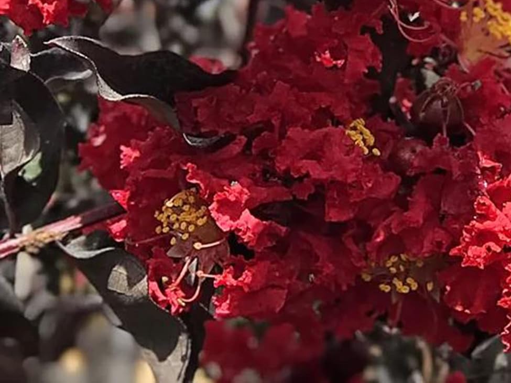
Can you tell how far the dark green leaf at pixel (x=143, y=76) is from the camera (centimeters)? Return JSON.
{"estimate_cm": 29.7}
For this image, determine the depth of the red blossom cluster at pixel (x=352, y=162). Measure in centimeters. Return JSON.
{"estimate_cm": 28.6}
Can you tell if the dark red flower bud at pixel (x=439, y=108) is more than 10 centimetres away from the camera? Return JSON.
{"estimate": true}
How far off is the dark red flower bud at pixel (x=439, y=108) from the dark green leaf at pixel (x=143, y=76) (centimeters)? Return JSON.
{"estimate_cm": 4.8}
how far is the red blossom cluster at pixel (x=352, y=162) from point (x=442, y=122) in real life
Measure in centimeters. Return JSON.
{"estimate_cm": 2.3}
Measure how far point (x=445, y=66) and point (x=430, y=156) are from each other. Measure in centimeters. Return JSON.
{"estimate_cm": 3.0}
